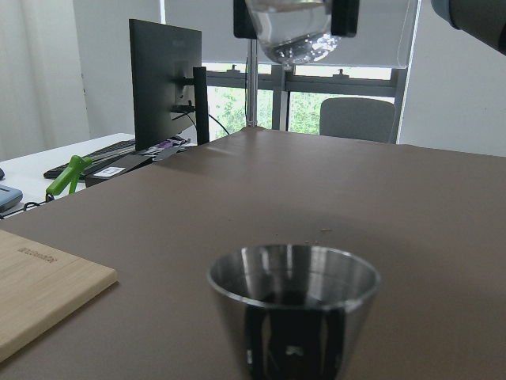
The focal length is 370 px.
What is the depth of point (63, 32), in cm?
211.8
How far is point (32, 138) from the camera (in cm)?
238.2
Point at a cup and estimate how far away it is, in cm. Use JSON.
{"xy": [310, 283], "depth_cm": 17.0}
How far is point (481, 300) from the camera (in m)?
0.455
